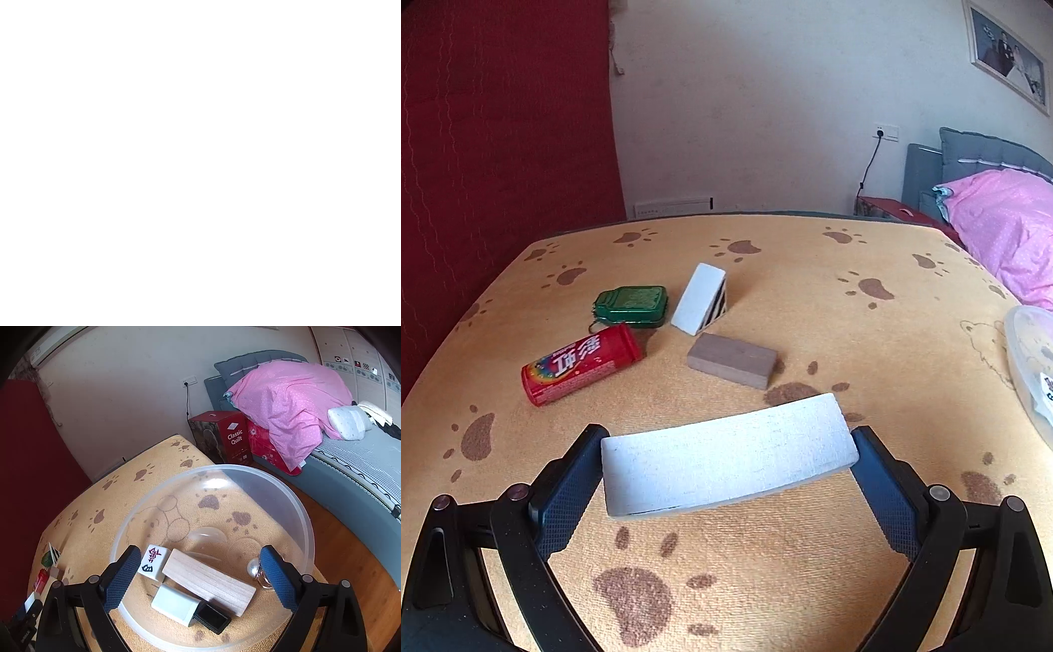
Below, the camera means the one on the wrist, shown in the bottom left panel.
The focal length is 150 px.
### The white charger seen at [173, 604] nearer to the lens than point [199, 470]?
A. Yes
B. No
A.

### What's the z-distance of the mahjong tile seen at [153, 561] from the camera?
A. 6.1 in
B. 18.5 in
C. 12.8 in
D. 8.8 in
A.

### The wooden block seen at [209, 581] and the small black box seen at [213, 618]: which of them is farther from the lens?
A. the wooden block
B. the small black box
A.

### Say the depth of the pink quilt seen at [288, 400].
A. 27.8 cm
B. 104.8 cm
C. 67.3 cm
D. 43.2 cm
C.

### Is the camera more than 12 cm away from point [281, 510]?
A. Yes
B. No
A.

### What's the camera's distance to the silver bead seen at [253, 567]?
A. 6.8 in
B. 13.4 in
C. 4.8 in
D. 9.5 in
C.

